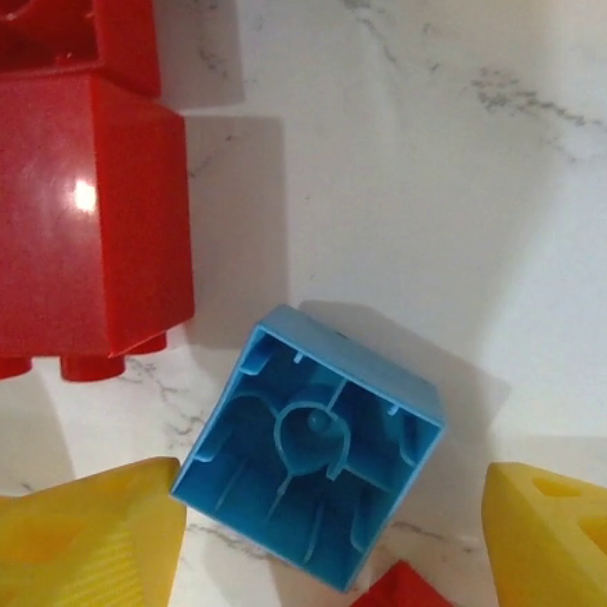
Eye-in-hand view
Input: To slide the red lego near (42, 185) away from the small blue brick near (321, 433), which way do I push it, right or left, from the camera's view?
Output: left
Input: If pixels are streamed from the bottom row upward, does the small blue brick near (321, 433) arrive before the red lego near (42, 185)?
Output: yes
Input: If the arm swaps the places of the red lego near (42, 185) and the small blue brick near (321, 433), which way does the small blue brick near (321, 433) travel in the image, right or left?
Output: left
